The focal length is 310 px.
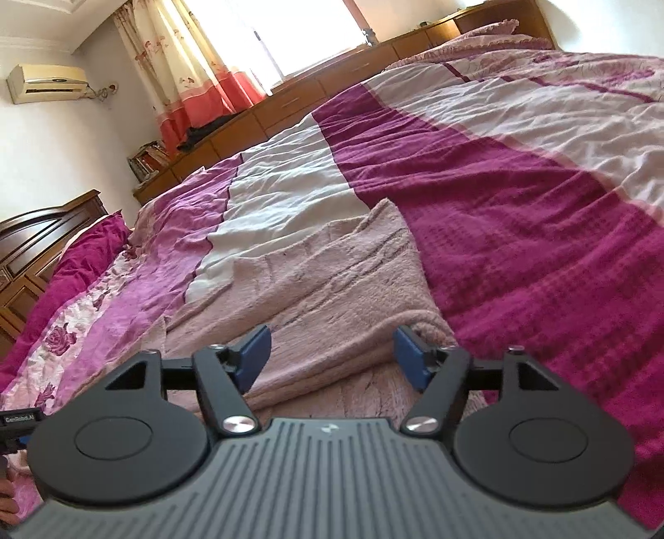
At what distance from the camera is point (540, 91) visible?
34.6 centimetres

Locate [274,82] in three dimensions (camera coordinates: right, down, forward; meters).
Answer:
(-0.491, -1.523, 2.331)

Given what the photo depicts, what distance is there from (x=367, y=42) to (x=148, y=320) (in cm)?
251.4

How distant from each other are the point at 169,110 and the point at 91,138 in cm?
70.9

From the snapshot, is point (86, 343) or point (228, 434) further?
point (86, 343)

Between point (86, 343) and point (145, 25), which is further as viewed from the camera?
point (145, 25)

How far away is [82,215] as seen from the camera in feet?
4.779

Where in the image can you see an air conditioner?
(46, 83)

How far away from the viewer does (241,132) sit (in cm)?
205.3

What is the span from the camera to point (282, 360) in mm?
200

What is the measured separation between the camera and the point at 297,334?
8.45 inches

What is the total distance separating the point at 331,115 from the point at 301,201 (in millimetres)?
487

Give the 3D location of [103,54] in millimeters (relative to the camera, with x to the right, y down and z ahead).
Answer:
(-2150, -1935, 1810)

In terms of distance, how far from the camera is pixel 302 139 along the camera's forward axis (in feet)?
2.650

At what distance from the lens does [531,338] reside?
128mm

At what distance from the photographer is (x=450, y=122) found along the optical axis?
17.04 inches

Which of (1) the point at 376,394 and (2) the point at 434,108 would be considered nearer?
(1) the point at 376,394

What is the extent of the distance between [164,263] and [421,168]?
615 mm
